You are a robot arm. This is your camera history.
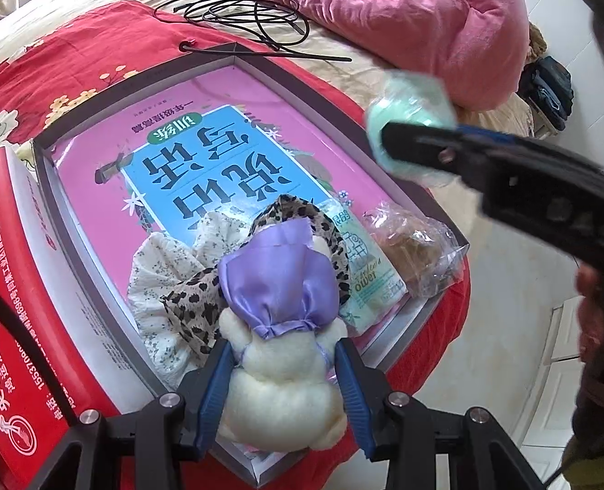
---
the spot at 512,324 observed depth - 88 cm.
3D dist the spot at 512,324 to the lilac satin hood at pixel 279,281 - 121 cm.
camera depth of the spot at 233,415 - 10 cm.
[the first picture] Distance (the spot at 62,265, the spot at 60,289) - 3 cm.
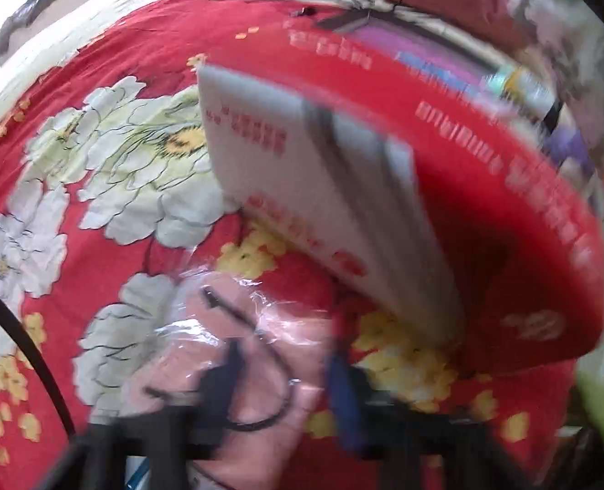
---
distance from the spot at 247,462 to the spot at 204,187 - 15 cm.
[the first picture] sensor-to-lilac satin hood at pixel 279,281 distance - 10 cm.
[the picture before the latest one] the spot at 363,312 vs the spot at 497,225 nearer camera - The spot at 363,312.
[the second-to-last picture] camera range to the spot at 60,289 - 8 cm.
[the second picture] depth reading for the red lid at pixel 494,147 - 8 cm.
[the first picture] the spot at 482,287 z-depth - 88 cm.
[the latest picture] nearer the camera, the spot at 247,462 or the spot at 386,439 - The spot at 386,439.
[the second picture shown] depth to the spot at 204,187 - 15 cm.
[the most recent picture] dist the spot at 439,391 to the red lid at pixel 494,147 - 12 cm.
